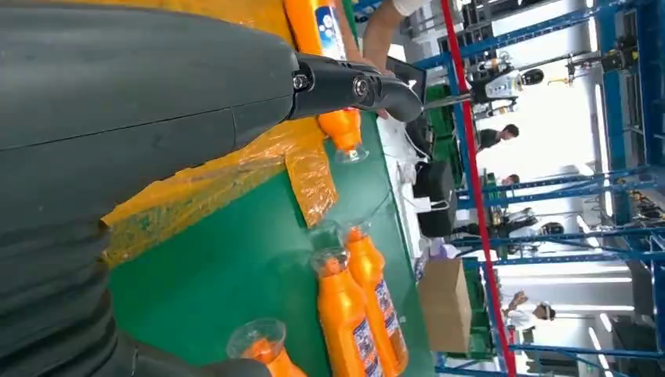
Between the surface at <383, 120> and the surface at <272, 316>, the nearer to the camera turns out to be the surface at <272, 316>.
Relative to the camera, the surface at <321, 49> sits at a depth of fifty-one centimetres.
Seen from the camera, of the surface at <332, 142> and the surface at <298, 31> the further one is the surface at <332, 142>.
